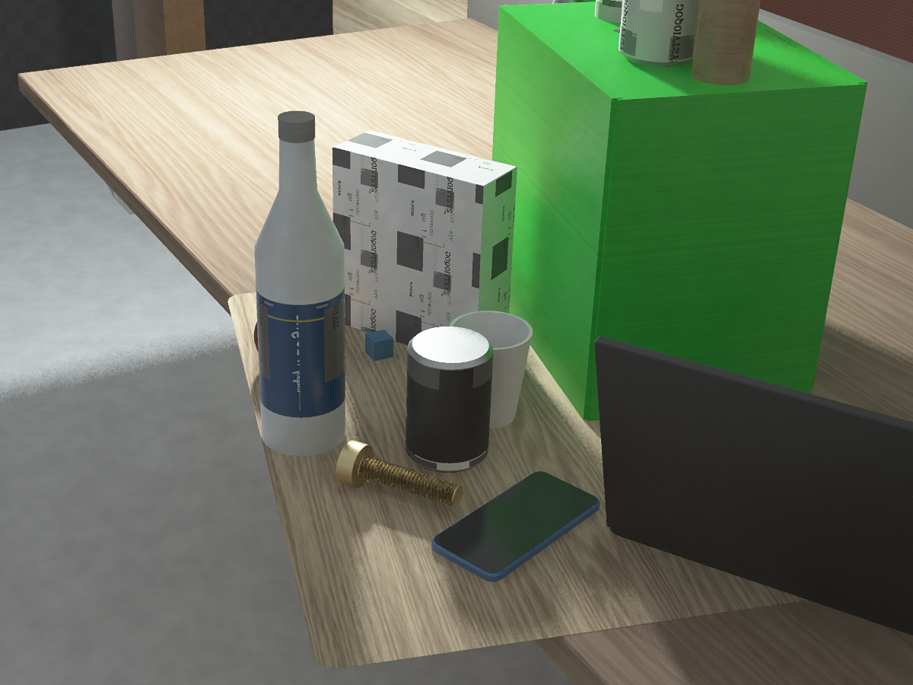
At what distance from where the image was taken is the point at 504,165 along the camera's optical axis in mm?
1333

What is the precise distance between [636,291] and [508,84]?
0.290 metres

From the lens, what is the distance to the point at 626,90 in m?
1.168

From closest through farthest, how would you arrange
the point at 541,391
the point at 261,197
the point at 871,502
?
the point at 871,502, the point at 541,391, the point at 261,197

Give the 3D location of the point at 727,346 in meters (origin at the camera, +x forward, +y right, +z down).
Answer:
(1.299, 0.255, 0.004)

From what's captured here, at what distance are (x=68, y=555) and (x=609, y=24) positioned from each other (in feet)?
4.919

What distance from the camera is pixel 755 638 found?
40.44 inches

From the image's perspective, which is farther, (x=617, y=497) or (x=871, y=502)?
(x=617, y=497)

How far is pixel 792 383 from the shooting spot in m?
1.343

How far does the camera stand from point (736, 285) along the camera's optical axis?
1.269 meters

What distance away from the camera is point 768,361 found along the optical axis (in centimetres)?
132.1

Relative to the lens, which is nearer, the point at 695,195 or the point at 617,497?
the point at 617,497

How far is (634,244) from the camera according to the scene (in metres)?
1.216

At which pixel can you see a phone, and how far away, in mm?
(515,526), 1128 mm

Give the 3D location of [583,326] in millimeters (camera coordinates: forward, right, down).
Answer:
(1268, 116, -15)

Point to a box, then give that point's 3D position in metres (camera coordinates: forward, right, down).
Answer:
[421, 234], at (1.345, -0.034, -0.106)

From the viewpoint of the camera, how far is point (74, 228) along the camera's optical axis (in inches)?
142.96

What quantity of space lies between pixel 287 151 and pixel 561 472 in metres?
0.366

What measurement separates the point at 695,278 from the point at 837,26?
2970 millimetres
